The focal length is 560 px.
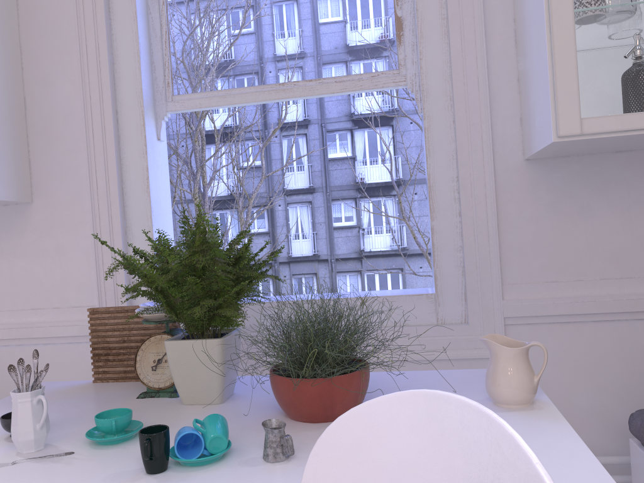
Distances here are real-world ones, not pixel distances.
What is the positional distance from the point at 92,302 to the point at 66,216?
0.34m

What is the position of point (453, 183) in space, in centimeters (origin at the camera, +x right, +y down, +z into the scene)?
(45, -20, 191)

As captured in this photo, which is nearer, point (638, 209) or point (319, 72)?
point (638, 209)

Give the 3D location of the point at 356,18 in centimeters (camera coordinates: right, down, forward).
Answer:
(13, -82, 206)

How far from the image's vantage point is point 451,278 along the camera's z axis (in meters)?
1.92

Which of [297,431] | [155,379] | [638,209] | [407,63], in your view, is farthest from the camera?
[407,63]

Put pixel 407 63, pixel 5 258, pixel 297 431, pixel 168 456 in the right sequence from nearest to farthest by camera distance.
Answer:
pixel 168 456 → pixel 297 431 → pixel 407 63 → pixel 5 258

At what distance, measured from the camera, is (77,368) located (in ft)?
6.93

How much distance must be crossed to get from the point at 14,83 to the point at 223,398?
58.1 inches

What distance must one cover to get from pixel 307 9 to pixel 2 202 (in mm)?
1337

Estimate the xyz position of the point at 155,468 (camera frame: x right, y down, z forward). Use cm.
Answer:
(-31, 42, 102)

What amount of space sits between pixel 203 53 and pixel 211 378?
132 centimetres

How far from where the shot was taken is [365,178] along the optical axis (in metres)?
5.26

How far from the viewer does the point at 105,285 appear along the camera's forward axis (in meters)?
2.08

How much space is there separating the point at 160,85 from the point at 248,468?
1616 mm

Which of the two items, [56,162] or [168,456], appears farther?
[56,162]

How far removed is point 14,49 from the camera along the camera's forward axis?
2086mm

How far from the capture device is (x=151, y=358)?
62.1 inches

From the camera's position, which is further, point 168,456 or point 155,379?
point 155,379

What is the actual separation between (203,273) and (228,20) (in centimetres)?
117

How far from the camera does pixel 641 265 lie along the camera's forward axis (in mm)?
1788

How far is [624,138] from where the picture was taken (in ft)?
4.84

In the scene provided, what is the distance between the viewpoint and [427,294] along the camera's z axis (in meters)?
1.93
